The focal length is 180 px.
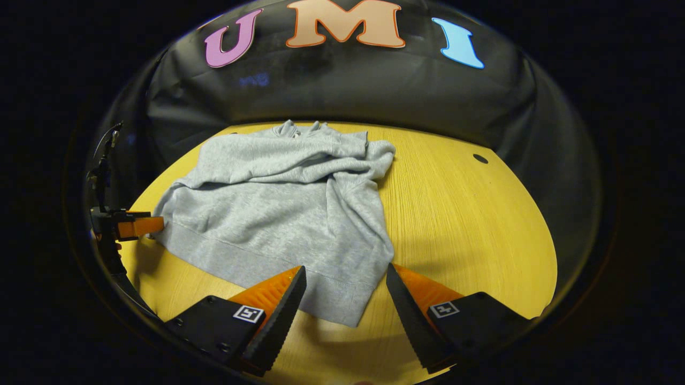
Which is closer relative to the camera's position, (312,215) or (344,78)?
(312,215)

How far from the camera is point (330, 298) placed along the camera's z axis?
0.479ft

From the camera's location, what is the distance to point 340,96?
46.7 cm

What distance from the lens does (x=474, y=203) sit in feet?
0.845

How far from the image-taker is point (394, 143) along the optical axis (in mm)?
433

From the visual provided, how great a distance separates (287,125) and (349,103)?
0.214 meters

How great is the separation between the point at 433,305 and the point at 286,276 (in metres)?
0.112

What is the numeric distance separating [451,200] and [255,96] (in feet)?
2.237

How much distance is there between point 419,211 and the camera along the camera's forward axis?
0.248 meters

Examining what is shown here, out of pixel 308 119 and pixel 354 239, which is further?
pixel 308 119

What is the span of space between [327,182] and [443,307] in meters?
0.241

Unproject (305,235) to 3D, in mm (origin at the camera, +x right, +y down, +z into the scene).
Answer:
(-48, 56, 212)

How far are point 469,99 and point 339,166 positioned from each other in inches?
21.43

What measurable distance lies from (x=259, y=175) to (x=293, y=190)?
77 mm

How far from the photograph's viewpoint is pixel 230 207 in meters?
0.237

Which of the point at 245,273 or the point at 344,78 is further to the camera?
the point at 344,78

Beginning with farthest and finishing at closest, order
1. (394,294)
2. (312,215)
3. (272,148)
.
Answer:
(272,148) → (312,215) → (394,294)

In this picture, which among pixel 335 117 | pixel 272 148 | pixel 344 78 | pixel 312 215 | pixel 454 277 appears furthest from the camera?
pixel 335 117

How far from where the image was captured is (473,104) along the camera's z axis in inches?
14.78

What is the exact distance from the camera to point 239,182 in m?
0.286

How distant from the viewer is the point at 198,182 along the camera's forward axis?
25.4 centimetres

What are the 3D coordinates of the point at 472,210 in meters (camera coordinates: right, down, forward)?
(0.233, 0.028, 0.246)

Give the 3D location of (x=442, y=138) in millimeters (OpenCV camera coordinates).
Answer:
(345, -230, 495)
